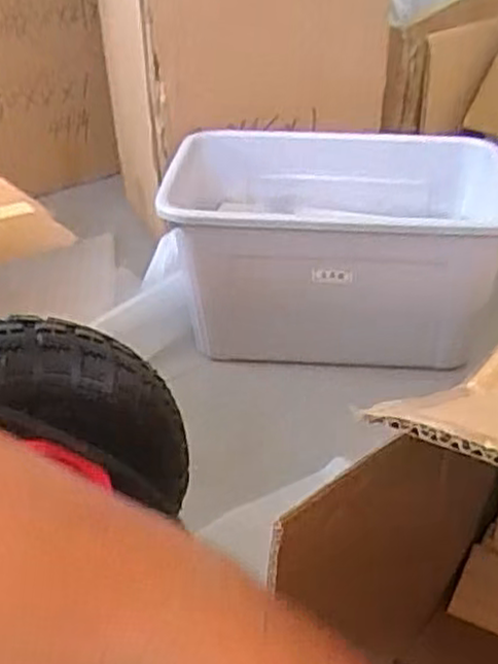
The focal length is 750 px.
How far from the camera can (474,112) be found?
1.293m

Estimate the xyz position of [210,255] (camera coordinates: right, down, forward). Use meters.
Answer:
(-0.040, -0.078, 0.820)

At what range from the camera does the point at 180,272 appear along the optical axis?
95.0 centimetres

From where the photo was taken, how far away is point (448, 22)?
124.5 centimetres

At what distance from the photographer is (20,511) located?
0.673ft

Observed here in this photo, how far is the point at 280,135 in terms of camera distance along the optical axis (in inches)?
38.97

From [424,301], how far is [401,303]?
0.025m

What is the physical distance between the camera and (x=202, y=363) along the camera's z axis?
0.878 m

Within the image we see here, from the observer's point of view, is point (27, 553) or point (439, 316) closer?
point (27, 553)

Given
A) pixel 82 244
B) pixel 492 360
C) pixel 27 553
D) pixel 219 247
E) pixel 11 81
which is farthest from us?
pixel 11 81

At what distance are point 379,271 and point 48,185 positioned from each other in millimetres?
784

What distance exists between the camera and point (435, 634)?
0.548 metres

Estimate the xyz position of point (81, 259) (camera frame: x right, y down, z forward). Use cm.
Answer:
(-23.6, -9.8, 110.1)

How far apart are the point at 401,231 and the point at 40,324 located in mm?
409

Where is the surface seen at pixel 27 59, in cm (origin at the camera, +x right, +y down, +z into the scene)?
(-34.3, -41.6, 125.9)

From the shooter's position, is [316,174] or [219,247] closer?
[219,247]

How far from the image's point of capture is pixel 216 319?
880 mm

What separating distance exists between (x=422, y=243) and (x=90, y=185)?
77.0 cm

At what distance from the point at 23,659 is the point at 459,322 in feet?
2.346

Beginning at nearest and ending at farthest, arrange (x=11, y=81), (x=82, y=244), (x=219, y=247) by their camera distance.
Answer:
(x=219, y=247) < (x=82, y=244) < (x=11, y=81)

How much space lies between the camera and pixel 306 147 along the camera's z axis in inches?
38.92

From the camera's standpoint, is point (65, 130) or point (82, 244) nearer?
point (82, 244)

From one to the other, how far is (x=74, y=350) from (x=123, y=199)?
0.918 m
